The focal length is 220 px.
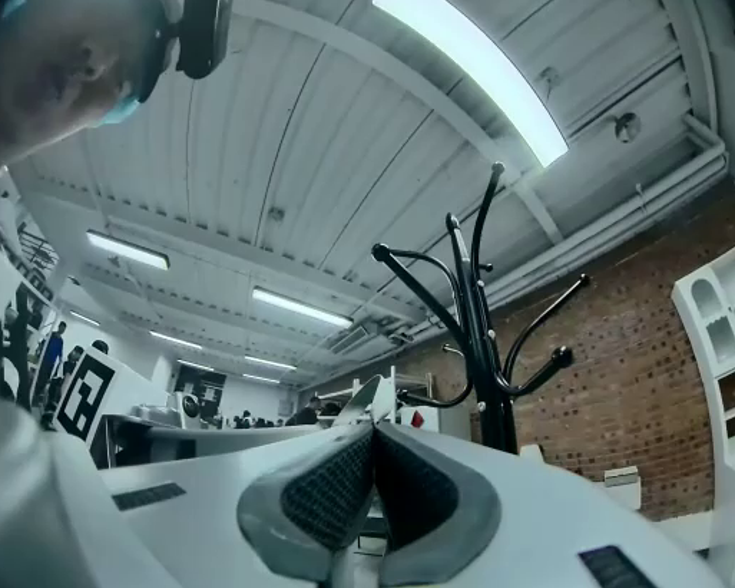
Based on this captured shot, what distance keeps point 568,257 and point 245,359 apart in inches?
221.44

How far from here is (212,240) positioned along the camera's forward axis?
1952 millimetres

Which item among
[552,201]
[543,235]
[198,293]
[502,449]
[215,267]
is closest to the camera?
[502,449]

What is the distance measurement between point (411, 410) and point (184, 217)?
3.065m

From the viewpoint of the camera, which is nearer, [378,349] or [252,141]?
[252,141]

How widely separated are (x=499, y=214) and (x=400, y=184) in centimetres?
89.2

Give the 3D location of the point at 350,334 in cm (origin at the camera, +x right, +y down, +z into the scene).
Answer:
(-27.8, 65.3, 340.8)

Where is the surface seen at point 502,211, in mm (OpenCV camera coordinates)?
(1130, -722, 1617)

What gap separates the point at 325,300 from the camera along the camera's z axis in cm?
297.5

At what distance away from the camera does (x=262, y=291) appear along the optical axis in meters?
2.206

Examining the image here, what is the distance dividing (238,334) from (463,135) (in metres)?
4.730

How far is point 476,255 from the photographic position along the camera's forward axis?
35.3 cm

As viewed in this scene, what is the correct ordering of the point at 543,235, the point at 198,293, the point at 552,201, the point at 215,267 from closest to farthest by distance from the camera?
1. the point at 552,201
2. the point at 543,235
3. the point at 215,267
4. the point at 198,293

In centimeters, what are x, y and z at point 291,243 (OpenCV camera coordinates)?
(-76.4, -52.0, 212.0)

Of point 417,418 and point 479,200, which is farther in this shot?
point 417,418

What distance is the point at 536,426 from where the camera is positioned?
1397mm

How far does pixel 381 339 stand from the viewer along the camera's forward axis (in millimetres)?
3335

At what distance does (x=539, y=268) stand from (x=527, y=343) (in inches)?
28.61

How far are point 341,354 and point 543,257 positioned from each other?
3.559m

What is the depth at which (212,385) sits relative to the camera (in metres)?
4.336

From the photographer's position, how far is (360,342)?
3451 mm

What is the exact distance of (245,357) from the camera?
4.355 meters

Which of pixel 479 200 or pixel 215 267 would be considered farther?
pixel 215 267
